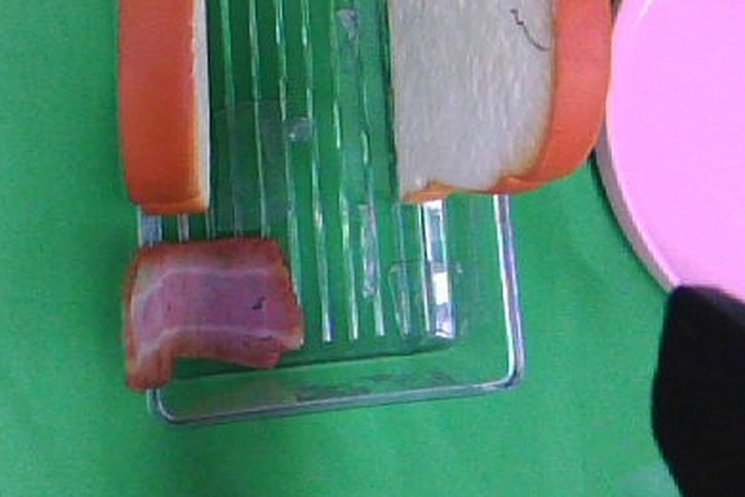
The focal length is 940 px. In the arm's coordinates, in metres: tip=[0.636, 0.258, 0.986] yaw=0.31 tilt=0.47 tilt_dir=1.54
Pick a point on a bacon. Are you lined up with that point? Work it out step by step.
Bacon: at (202, 299)
Spot straight below the gripper: (157, 239)
Error right in the picture: about 0.018 m
Error up in the picture: about -0.023 m
Picture right, in the arm's axes = (cos(yaw), sin(yaw)) = (cos(0.31), sin(0.31)) = (0.952, 0.305)
Picture up, in the arm's axes = (-sin(yaw), cos(yaw)) = (-0.305, 0.952)
Move = error right * picture right + error up * picture up = 0.018 * (0.952, 0.305) + (-0.023) * (-0.305, 0.952) = (0.024, -0.016) m
New position = tip + move = (0.636, 0.258) + (0.024, -0.016) = (0.660, 0.242) m
Distance to move = sqrt(0.024^2 + (-0.016)^2) = 0.029 m
Lined up (within 0.02 m)? 0.029 >= 0.02, so no
